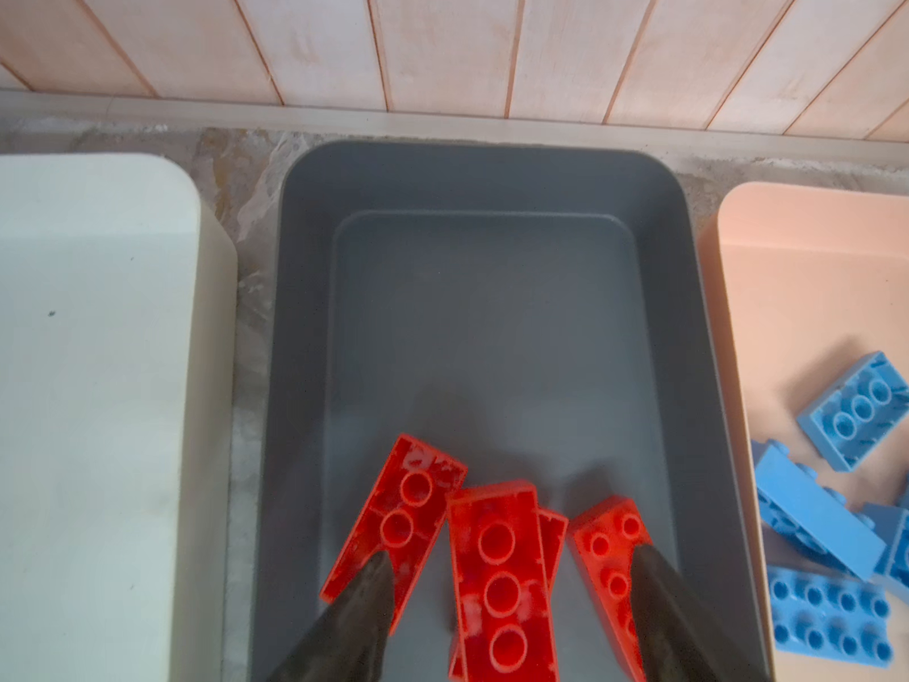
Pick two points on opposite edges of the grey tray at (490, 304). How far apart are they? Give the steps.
True span ~ 18.7 cm
Edge pixels: (267, 411), (721, 402)
Span in pixels = sqrt((721 - 267)**2 + (411 - 402)**2) = 454 px
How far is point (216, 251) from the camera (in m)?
0.17
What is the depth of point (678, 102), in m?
0.26
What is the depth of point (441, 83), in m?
0.24
